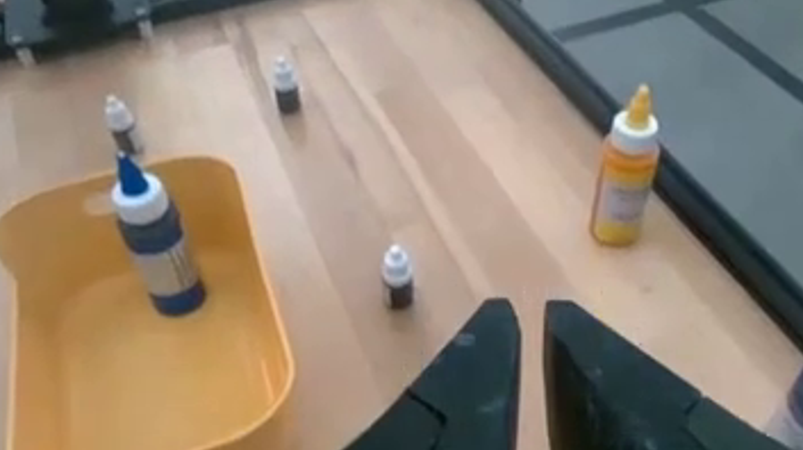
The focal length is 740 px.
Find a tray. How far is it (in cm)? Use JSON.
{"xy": [151, 394], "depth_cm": 42.7}
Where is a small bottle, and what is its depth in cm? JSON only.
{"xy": [151, 228], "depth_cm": 41.4}
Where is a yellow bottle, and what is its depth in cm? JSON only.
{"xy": [631, 146], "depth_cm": 45.2}
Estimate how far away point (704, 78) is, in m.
2.051
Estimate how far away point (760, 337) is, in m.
0.456
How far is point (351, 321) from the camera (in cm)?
46.5
